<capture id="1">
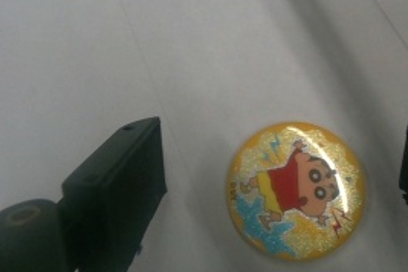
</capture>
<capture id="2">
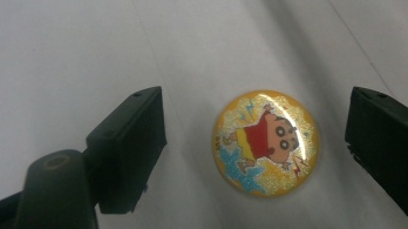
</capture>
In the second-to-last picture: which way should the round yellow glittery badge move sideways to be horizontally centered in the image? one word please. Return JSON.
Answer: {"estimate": "left"}
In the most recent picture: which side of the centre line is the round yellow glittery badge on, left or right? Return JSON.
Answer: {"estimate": "right"}
